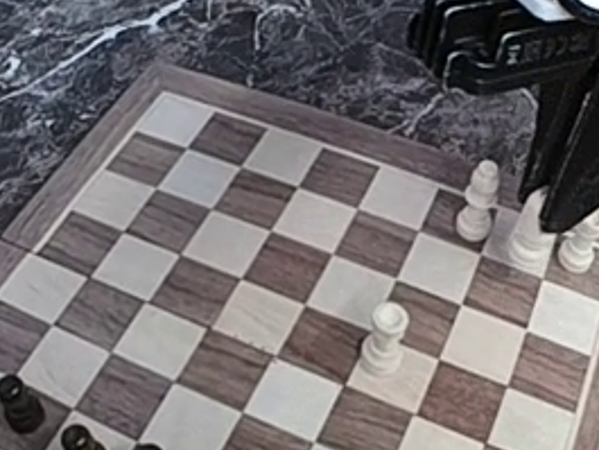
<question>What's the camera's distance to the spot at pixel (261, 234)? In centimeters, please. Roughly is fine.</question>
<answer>35 cm</answer>
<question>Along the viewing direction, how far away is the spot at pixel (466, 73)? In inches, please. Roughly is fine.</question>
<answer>8 in</answer>
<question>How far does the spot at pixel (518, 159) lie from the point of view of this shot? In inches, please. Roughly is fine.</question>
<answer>17 in</answer>
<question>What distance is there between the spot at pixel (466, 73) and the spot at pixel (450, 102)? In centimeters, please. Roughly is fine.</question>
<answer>27 cm</answer>
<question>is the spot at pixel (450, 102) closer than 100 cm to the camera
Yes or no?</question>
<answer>yes</answer>
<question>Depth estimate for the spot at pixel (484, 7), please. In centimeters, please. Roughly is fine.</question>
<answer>20 cm</answer>
